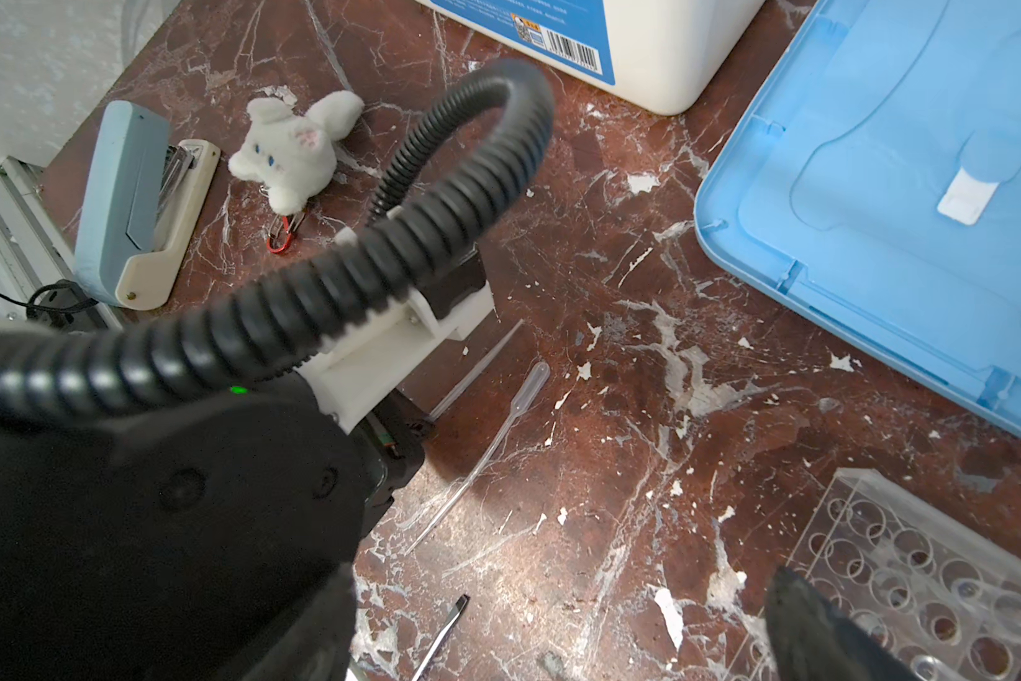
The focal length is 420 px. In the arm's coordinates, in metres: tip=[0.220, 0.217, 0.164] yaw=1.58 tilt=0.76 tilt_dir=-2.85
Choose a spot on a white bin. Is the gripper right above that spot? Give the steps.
White bin: pixel (642, 33)
Spot straight below the gripper: (622, 510)
Gap right in the picture ≈ 0.029 m
Gap up in the picture ≈ 0.237 m
Picture right, in the arm's axes = (cos(yaw), sin(yaw)) = (cos(1.58), sin(1.58)) = (-0.009, 1.000)
Picture up, in the arm's axes = (-sin(yaw), cos(yaw)) = (-1.000, -0.009)
Move = gap right × picture right + gap up × picture up = 0.029 × (-0.009, 1.000) + 0.237 × (-1.000, -0.009) = (-0.237, 0.027) m
New position = tip + move = (0.220, 0.217) + (-0.237, 0.027) = (-0.017, 0.244) m
Length of the move = √((-0.237)² + 0.027²) = 0.239 m
Lined up (within 0.02 m)? 0.239 ≥ 0.02, so no
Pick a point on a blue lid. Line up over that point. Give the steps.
Blue lid: pixel (932, 193)
Spot straight below the gripper: (622, 510)
Gap right in the picture ≈ 0.178 m
Gap up in the picture ≈ 0.158 m
Picture right, in the arm's axes = (cos(yaw), sin(yaw)) = (cos(1.58), sin(1.58)) = (-0.009, 1.000)
Picture up, in the arm's axes = (-sin(yaw), cos(yaw)) = (-1.000, -0.009)
Move = gap right × picture right + gap up × picture up = 0.178 × (-0.009, 1.000) + 0.158 × (-1.000, -0.009) = (-0.160, 0.177) m
New position = tip + move = (0.220, 0.217) + (-0.160, 0.177) = (0.060, 0.394) m
Length of the move = √((-0.160)² + 0.177²) = 0.239 m
Lined up already (within 0.02 m)? 0.239 ≥ 0.02, so no
